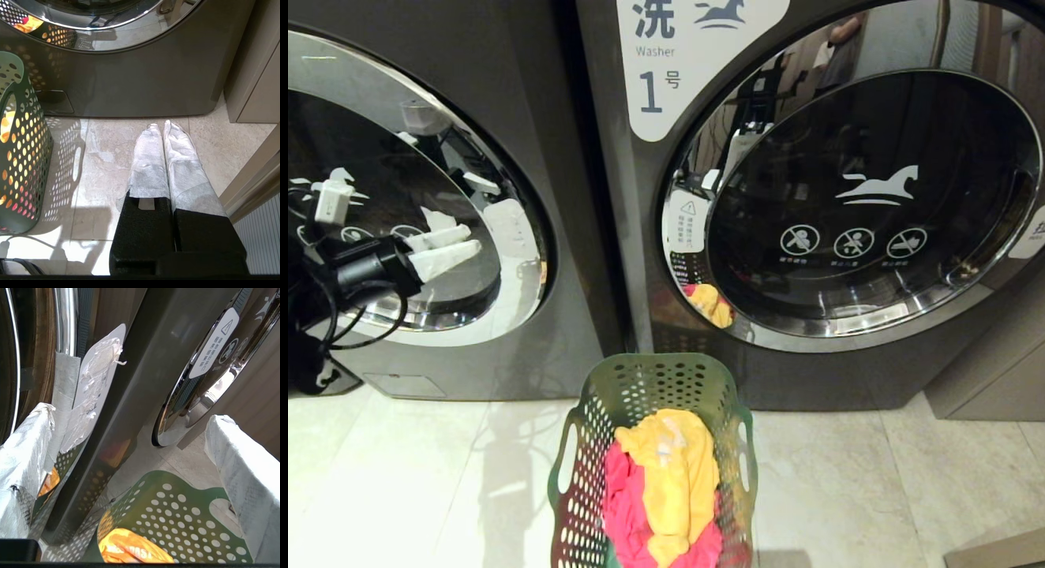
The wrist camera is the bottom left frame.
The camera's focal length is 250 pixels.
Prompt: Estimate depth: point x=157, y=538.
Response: Somewhere near 617mm.

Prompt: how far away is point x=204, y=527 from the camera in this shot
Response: I'd estimate 551mm.

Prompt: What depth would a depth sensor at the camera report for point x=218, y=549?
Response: I'd say 549mm.

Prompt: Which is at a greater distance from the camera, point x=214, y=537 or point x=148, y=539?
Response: Point x=148, y=539 is the more distant one.

